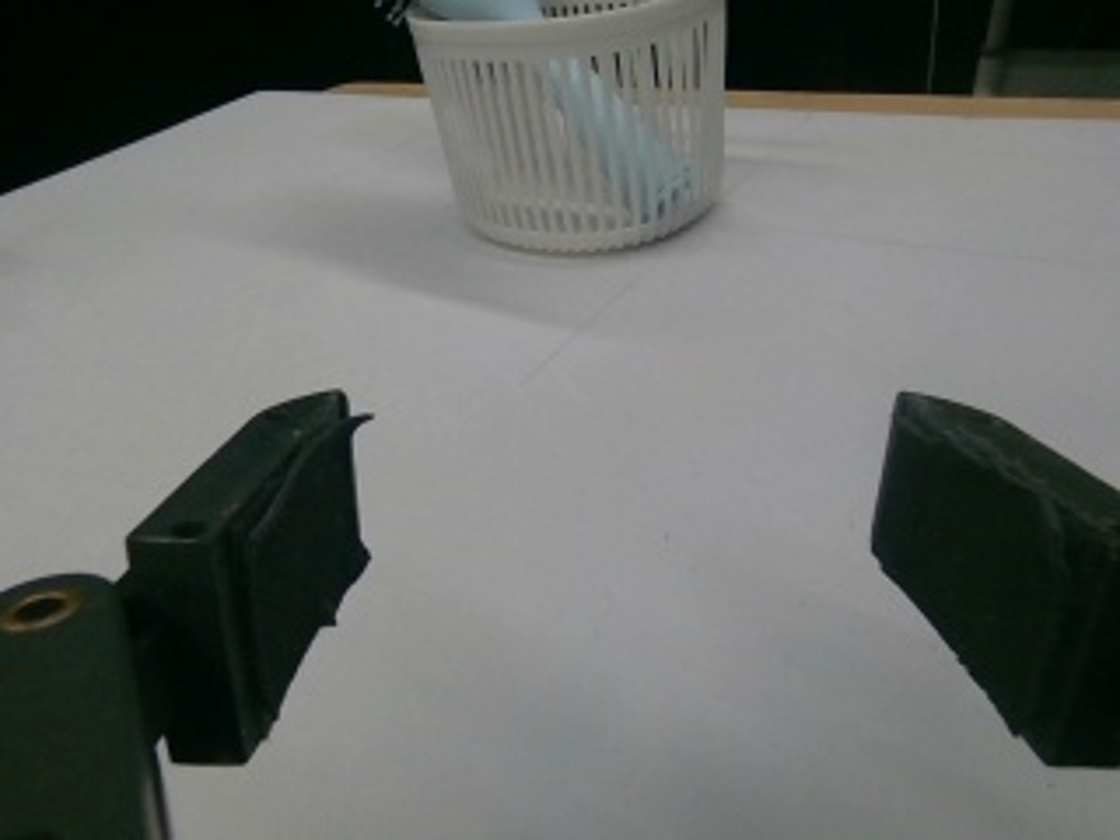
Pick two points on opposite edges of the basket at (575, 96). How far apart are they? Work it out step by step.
Actual size ≈ 12.0 cm
Opposite edges: (439, 126), (722, 126)
Apparent size = 722 − 439 = 283 px
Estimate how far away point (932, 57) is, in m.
1.47
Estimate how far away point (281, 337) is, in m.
0.30
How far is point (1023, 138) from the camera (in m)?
0.35
